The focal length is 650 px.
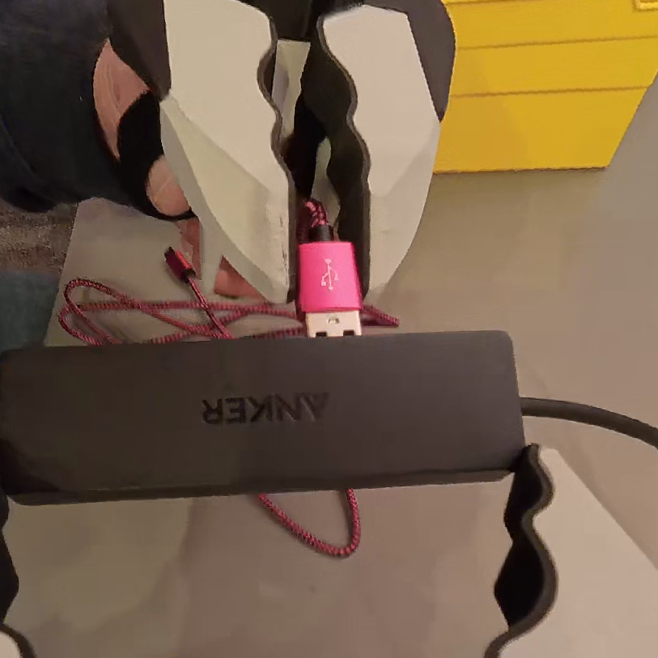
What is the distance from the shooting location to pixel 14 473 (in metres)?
0.12

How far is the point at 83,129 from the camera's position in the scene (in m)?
0.28

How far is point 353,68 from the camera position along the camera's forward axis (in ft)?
0.62

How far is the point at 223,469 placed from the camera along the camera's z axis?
12.6 centimetres

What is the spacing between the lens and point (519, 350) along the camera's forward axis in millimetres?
356

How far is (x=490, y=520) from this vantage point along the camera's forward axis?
0.932 ft

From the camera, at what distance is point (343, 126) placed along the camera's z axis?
17.5 cm

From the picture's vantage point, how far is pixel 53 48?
27.5 centimetres
